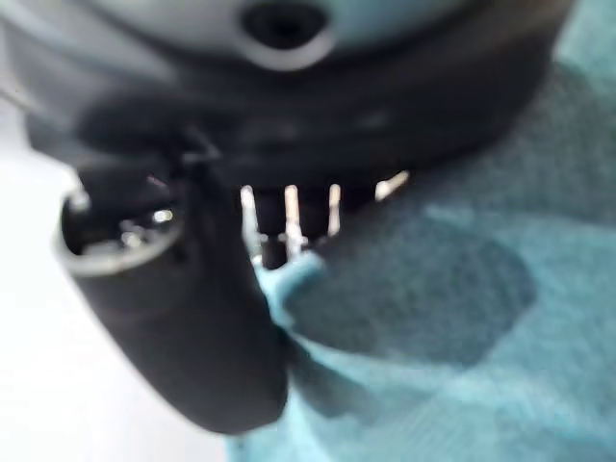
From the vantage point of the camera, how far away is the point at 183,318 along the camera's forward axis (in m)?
0.07

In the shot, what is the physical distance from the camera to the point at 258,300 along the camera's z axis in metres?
0.08

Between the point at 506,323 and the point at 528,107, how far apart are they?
50 millimetres

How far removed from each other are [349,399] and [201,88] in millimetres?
92

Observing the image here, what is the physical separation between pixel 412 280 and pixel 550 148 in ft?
0.14

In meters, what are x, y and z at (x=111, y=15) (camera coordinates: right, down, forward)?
(-0.027, -0.031, 0.039)

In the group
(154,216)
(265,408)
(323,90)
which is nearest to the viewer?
(323,90)

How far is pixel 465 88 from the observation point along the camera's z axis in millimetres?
50

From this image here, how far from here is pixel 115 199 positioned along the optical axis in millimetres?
66

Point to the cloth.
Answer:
(432, 289)

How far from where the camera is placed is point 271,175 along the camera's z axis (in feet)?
0.22

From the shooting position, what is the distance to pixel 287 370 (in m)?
0.10

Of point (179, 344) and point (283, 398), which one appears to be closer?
point (179, 344)

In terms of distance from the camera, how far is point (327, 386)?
0.09 metres

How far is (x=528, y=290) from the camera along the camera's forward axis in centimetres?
7.0

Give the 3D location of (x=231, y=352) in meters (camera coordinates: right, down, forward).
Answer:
(-0.021, 0.032, 0.082)

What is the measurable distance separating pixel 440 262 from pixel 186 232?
0.06 metres

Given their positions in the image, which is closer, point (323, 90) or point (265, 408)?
point (323, 90)
